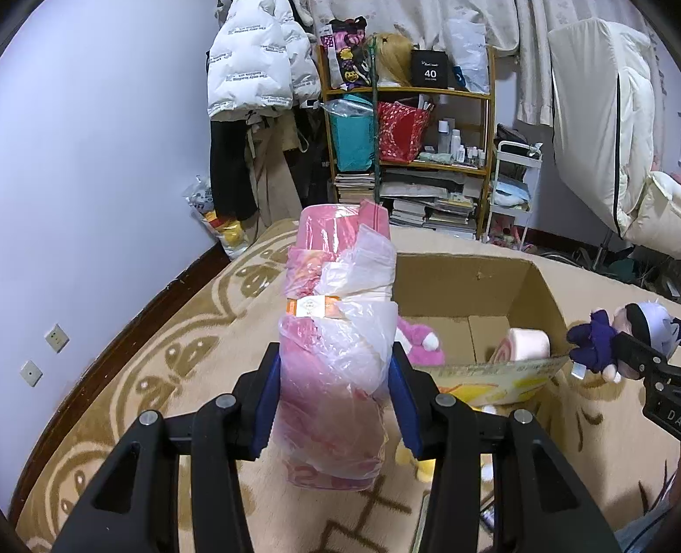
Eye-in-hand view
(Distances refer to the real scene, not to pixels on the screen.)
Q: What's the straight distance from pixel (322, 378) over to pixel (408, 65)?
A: 1154 mm.
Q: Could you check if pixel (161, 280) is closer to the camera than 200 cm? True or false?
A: True.
